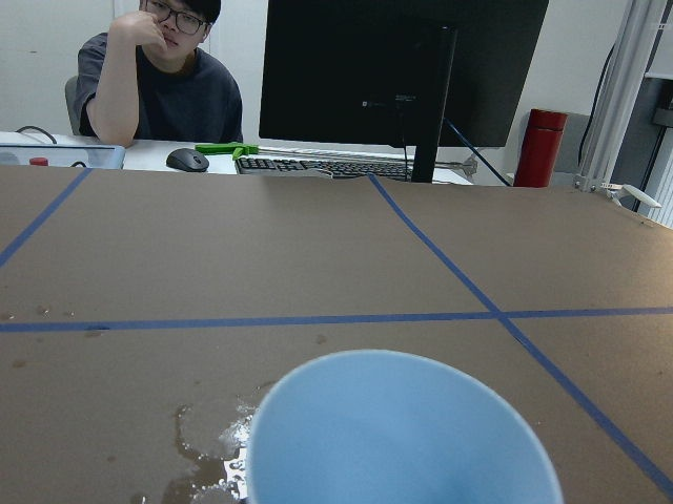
(1) Report the depth value at the surface at (131, 148). (in centimetres)
Solution: 120.4 centimetres
(2) Of the surface at (283, 306) and the surface at (111, 465), which sits deeper in the scene?
Solution: the surface at (283, 306)
(3) Of the two, the surface at (251, 393) and the surface at (591, 151), which one is farther back?
Solution: the surface at (591, 151)
